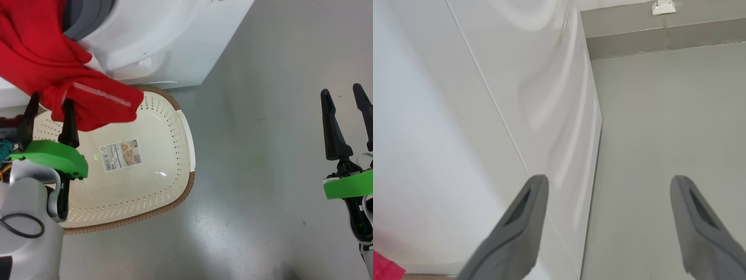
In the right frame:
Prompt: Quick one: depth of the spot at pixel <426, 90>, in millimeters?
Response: The camera is 188 mm from the spot at pixel <426, 90>.

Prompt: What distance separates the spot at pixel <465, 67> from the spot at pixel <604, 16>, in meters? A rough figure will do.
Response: Best guess: 0.87 m.

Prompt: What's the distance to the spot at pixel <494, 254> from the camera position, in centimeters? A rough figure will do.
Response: It's 7 cm away.

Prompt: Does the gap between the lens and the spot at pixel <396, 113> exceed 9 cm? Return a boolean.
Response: True

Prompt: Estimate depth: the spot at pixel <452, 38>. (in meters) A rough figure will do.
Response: It's 0.21 m away.

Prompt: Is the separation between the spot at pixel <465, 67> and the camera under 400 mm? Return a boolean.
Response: True

